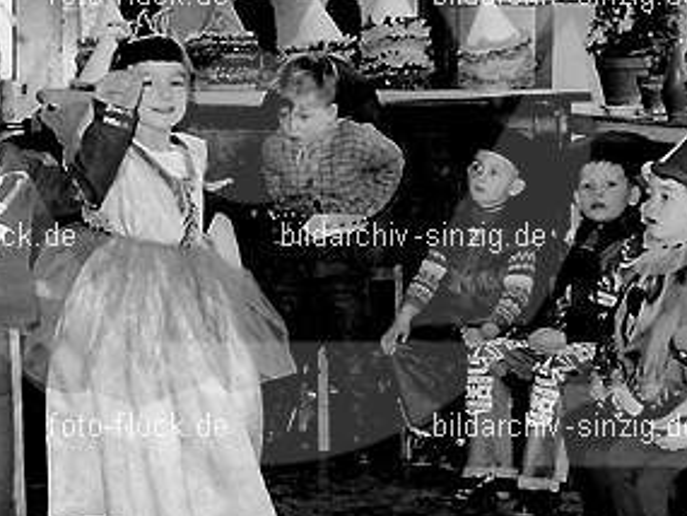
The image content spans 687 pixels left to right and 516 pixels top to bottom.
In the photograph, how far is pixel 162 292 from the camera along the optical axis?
13.3ft

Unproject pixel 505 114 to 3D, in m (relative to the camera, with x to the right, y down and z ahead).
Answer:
(0.58, -0.51, 5.79)

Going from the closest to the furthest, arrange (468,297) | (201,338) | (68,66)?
(201,338)
(468,297)
(68,66)

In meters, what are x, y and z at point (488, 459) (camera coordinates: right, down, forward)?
(0.44, 0.61, 4.93)

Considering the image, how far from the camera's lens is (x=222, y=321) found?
4.15m

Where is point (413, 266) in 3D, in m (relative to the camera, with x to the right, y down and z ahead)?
(0.23, 0.03, 5.32)

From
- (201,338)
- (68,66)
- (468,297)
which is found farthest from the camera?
(68,66)

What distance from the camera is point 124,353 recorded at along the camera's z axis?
4036mm

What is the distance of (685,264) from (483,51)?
274 cm

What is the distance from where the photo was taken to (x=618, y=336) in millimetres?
3979

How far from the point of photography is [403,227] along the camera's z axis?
210 inches

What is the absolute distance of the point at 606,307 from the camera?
14.6ft

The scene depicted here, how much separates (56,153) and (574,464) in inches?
71.9

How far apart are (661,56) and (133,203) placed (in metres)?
2.44

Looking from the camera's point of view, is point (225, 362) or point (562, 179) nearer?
point (225, 362)

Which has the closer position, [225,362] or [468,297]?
[225,362]

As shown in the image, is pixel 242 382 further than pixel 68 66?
No

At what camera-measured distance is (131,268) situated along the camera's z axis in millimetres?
4074

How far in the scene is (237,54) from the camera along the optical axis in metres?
6.30

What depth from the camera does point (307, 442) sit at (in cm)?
535

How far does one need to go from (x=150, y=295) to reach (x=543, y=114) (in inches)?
89.7

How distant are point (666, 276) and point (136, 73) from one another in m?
1.38

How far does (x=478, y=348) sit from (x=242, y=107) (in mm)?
1626
